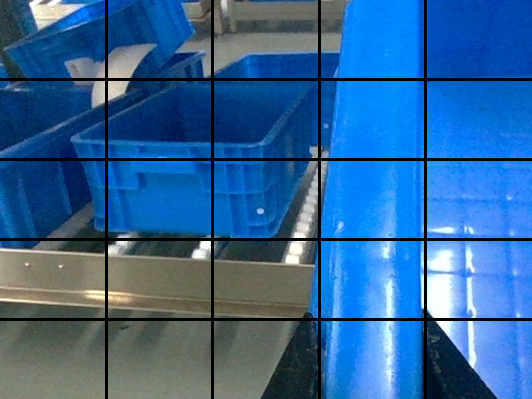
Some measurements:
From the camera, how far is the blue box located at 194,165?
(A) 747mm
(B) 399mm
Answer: A
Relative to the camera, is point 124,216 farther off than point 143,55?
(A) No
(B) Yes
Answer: A
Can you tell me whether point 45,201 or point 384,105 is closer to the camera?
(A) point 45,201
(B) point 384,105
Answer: B
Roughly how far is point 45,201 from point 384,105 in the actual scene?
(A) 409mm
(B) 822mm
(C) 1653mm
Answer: B
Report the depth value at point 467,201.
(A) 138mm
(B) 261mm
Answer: B
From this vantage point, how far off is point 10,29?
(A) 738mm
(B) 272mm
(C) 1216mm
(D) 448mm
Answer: C
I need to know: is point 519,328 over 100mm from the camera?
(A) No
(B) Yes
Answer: B
